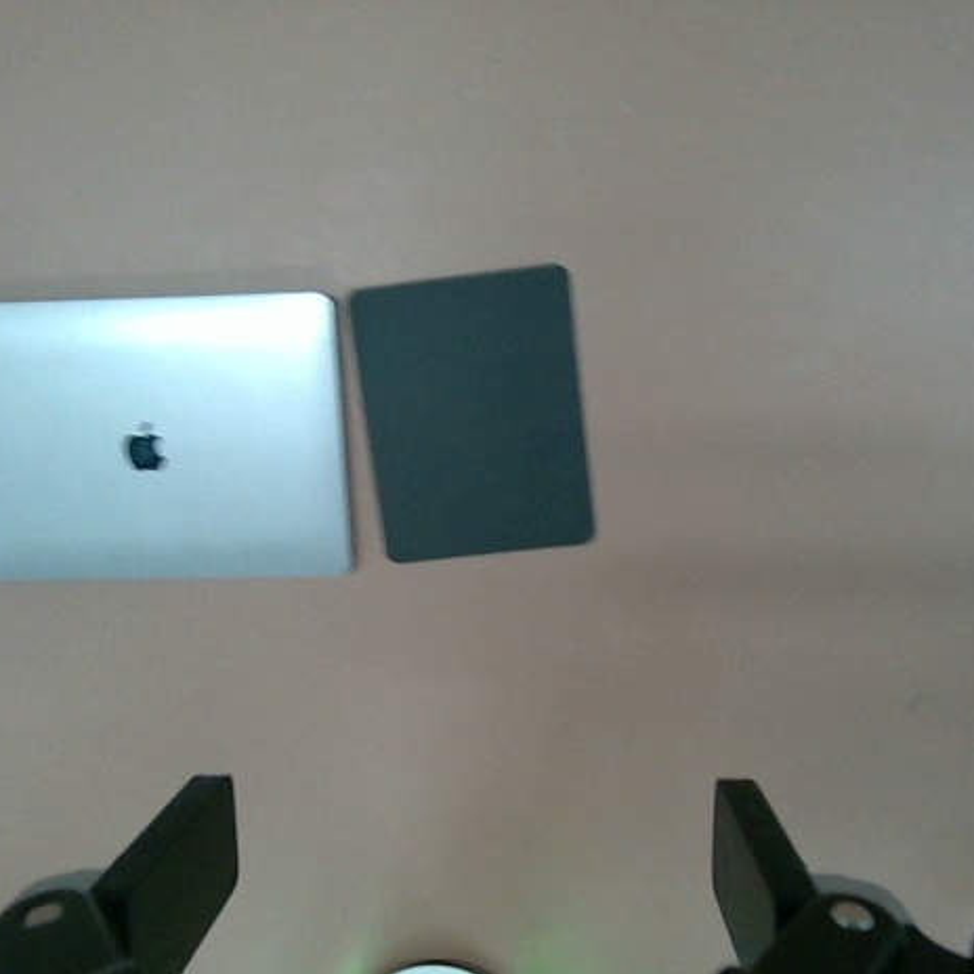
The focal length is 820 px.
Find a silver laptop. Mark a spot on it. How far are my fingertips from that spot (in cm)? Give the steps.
Where the fingertips would meet: pixel (474, 820), depth ≈ 16.4 cm
Silver laptop: pixel (152, 435), depth ≈ 60.9 cm
Forward = object depth − fingertip depth = 60.9 − 16.4 = 44.5 cm
Right of the fingertips ≈ -27.0 cm
Down from the fingertips ≈ -12.0 cm
Distance = √(forward² + right² + down²) = √(44.5² + (-27.0)² + (-12.0)²) = 53.4 cm
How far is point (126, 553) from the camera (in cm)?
63.1
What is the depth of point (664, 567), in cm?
63.1
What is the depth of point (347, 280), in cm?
59.0
